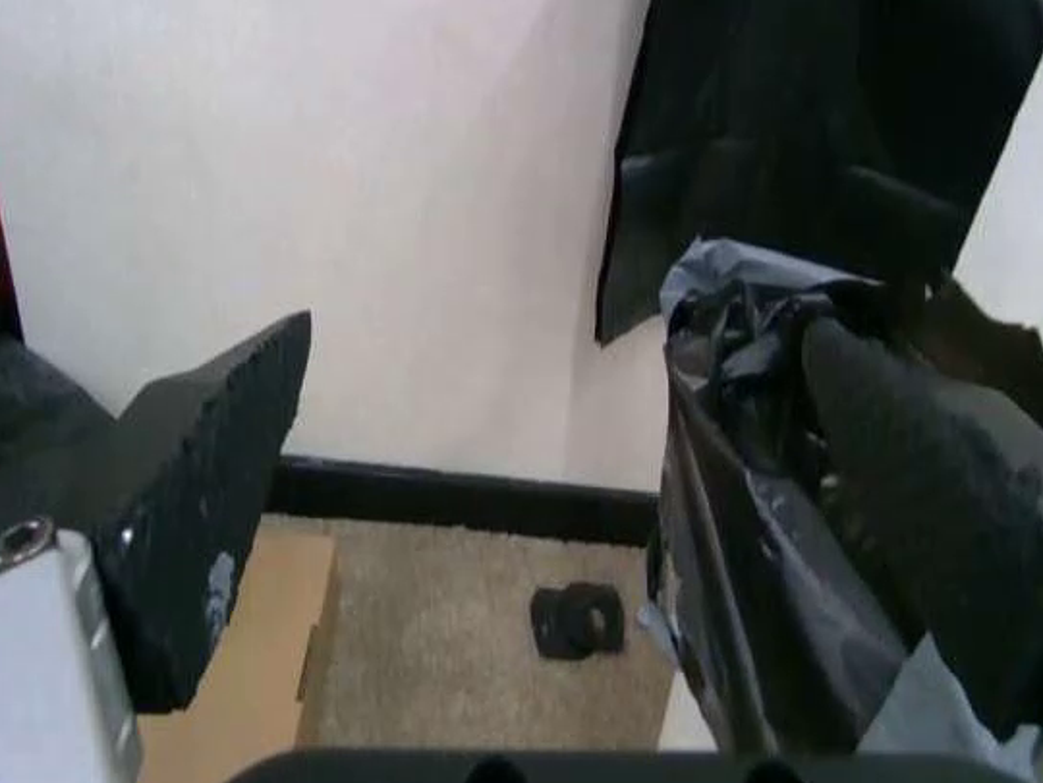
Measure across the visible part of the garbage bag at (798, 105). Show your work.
Actual size ≈ 26.3 cm
Edges: (628, 105), (1018, 105)
Size in the image = 1018 − 628 = 390 px
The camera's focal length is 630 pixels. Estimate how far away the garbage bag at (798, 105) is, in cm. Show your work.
Depth = focal length × actual size ÷ size in the image = 630 × 26.3 ÷ 390 = 42.5 cm
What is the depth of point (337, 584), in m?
0.54
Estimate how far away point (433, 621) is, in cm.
55.9
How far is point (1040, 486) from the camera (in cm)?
7.9
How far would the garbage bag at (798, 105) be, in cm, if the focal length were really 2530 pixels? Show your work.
Depth = focal length × actual size ÷ size in the image = 2530 × 26.3 ÷ 390 = 170.6 cm
